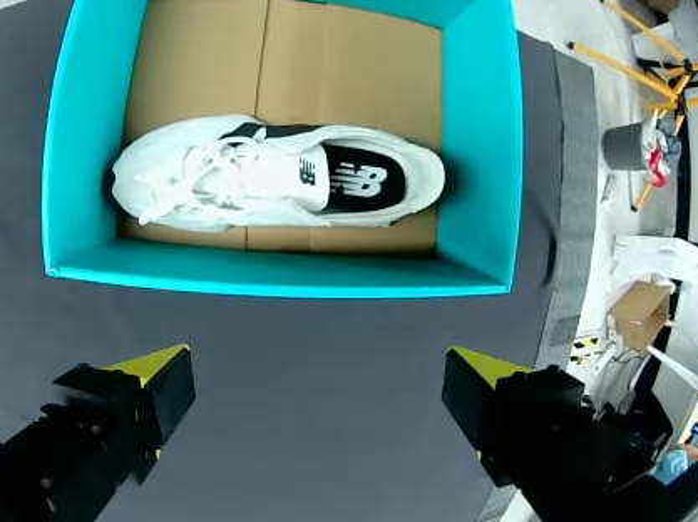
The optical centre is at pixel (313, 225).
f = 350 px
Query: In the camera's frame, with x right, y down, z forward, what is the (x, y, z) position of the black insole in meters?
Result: (0.042, -0.041, 0.318)
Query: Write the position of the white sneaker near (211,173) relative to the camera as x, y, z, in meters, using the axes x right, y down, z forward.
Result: (-0.086, -0.040, 0.264)
